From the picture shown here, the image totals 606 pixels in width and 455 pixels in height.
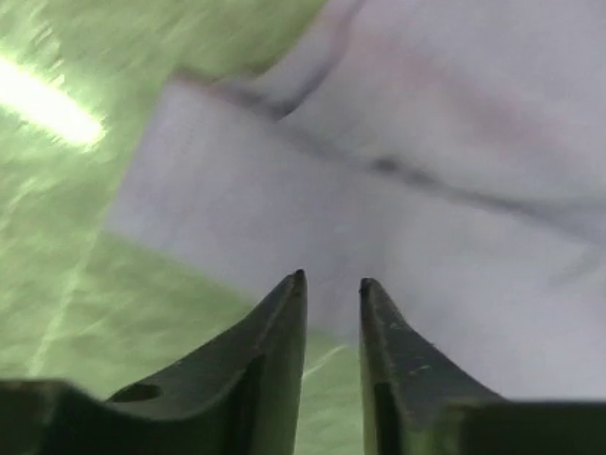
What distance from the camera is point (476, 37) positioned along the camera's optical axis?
169 mm

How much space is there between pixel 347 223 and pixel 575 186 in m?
0.084

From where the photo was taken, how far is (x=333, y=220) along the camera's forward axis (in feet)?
0.612

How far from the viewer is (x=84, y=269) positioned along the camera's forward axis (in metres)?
0.180

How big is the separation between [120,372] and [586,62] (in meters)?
0.185

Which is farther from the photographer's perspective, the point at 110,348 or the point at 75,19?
the point at 110,348

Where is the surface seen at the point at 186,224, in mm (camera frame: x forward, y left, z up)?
(179, 35, 1)

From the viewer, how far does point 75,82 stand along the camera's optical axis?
0.519 ft

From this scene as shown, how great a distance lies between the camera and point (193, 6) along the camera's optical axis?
15.5cm

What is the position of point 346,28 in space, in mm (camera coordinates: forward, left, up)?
(163, -13, 57)

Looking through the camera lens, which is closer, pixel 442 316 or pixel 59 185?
pixel 59 185

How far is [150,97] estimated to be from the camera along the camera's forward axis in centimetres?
16.2

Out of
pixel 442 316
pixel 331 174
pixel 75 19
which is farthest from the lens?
pixel 442 316

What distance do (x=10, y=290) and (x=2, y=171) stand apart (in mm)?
37

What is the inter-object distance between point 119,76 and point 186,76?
0.058 feet

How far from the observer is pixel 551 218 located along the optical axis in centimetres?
20.0

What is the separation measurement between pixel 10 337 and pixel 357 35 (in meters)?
0.140

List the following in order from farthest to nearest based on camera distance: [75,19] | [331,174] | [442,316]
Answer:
[442,316] > [331,174] > [75,19]

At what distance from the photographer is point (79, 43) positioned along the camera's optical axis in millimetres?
154

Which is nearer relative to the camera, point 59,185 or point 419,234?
point 59,185

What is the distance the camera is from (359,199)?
0.185m

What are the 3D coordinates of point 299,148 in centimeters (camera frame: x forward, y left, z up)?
(17.5, 0.1, 2.4)

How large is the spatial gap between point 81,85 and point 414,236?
11.2 centimetres
